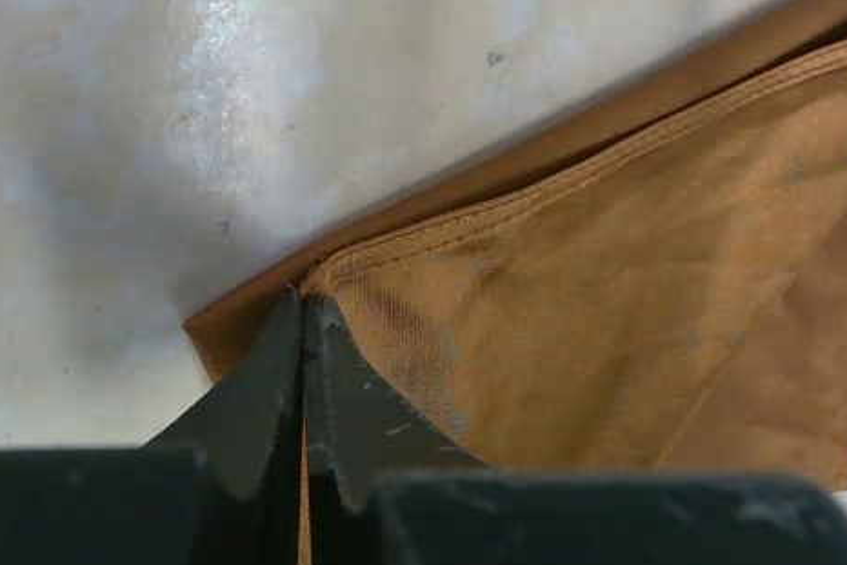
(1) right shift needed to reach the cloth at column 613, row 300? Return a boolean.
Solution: True
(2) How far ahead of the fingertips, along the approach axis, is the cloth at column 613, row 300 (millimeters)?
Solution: Roughly 33 mm.
